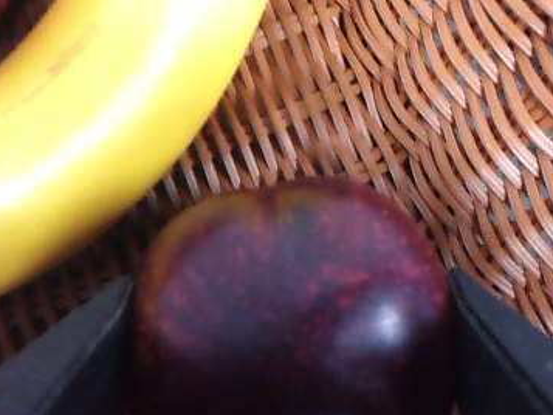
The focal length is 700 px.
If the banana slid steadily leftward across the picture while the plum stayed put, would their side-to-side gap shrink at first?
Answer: no
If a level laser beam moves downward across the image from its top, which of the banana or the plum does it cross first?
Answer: the banana
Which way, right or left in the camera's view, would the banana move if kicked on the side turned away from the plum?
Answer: right
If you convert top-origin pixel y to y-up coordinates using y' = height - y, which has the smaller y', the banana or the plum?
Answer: the plum
